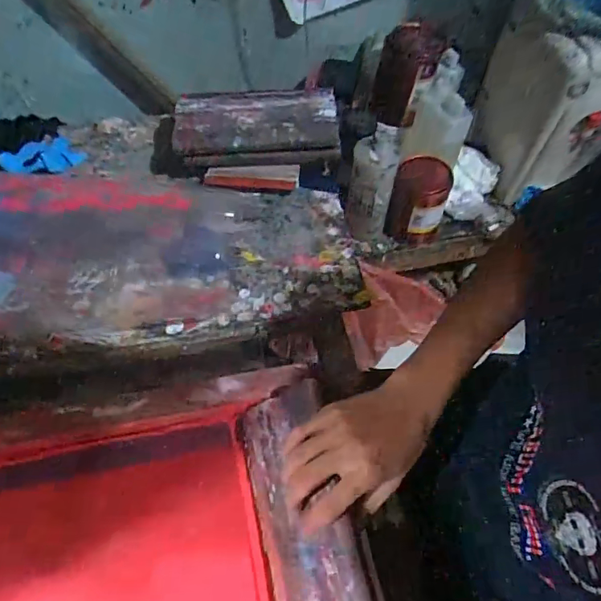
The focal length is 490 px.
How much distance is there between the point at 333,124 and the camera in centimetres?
62.2

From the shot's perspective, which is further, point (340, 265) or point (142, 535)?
point (340, 265)

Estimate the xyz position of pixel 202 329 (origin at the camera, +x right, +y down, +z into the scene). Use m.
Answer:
(-0.113, 0.034, 0.566)

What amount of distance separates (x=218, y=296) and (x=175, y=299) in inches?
1.95

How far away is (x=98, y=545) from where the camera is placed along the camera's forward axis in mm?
460

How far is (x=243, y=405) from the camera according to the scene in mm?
484

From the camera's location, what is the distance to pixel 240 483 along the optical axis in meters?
0.480

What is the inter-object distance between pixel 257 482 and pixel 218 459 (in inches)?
2.50

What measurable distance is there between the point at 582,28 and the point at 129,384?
87.4 centimetres

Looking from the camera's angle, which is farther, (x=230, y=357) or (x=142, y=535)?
(x=230, y=357)

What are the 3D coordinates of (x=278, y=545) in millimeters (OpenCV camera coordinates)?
(-19, 210, 420)

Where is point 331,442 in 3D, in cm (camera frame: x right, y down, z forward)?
(2.5, 11.6, 39.9)

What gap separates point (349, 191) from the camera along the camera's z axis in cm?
83.2

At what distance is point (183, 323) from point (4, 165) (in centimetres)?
34.7

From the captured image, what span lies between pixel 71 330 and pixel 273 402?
0.258 meters

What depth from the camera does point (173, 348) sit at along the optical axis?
56.4 cm

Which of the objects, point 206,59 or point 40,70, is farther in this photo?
point 206,59

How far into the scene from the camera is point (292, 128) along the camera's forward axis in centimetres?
62.2

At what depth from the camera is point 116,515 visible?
473mm

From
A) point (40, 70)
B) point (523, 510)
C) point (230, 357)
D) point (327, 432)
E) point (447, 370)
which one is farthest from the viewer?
point (40, 70)

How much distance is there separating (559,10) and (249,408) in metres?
0.770

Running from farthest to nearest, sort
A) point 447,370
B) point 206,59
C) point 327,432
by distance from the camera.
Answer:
point 206,59
point 447,370
point 327,432

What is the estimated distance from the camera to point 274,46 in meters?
1.039
